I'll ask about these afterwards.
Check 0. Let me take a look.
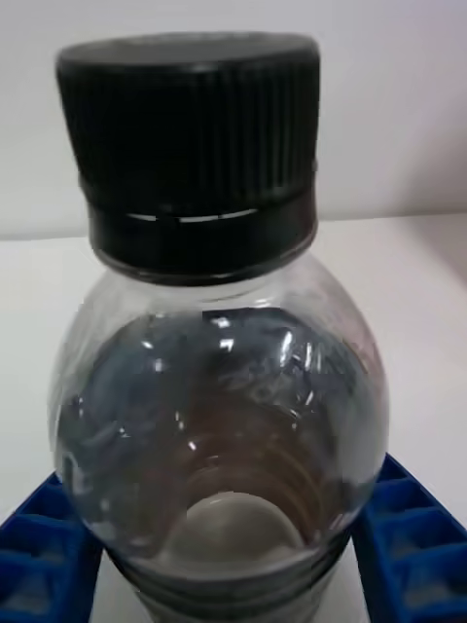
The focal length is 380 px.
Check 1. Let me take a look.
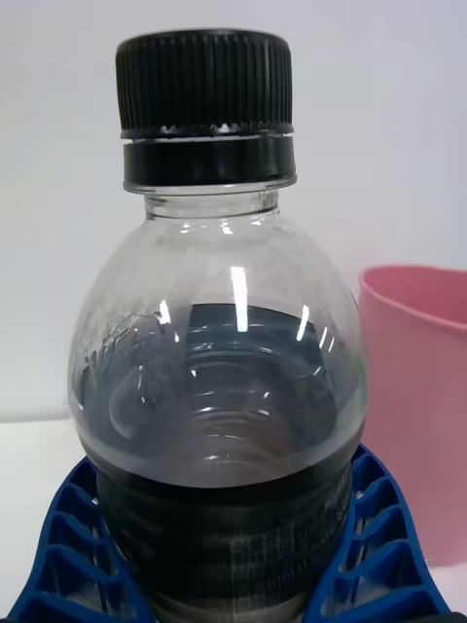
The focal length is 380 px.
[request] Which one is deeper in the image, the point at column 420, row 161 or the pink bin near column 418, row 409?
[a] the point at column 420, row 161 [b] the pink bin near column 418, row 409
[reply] a
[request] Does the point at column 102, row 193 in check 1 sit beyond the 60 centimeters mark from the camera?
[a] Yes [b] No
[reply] b
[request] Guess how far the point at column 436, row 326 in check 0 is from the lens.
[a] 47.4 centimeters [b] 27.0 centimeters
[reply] b
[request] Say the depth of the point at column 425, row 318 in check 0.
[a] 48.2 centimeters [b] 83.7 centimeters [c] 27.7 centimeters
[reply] c
